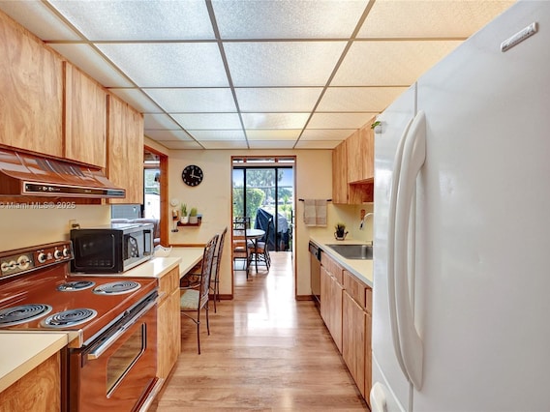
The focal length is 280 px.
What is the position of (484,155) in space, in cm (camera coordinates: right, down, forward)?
(39, -9, 55)

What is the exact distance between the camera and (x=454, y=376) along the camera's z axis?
0.61 m

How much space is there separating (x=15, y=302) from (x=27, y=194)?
0.66 metres

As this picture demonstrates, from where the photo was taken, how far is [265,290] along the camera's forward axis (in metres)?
4.46

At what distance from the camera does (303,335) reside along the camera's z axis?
2973 millimetres

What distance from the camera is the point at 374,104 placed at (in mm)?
2316

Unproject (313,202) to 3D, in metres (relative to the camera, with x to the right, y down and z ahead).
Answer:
(0.53, -0.05, 4.05)

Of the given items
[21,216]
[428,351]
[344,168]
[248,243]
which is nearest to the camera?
[428,351]

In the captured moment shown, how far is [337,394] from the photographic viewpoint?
2094mm

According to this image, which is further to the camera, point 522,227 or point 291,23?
point 291,23

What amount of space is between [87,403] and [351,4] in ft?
6.47

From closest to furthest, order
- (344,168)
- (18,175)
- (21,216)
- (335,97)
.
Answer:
(18,175)
(21,216)
(335,97)
(344,168)

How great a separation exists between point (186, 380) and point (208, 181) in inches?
101

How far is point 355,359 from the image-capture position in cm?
205

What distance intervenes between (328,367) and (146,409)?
1440 mm

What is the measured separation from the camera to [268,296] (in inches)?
165

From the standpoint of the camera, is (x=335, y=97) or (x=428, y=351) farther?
(x=335, y=97)

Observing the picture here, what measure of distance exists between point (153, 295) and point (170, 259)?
669mm

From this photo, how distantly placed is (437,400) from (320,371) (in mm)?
1920

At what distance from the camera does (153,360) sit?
1819 mm

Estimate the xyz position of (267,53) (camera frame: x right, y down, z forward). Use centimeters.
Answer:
(-4, -83, 153)

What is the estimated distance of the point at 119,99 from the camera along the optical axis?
2114 millimetres

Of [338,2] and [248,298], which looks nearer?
[338,2]
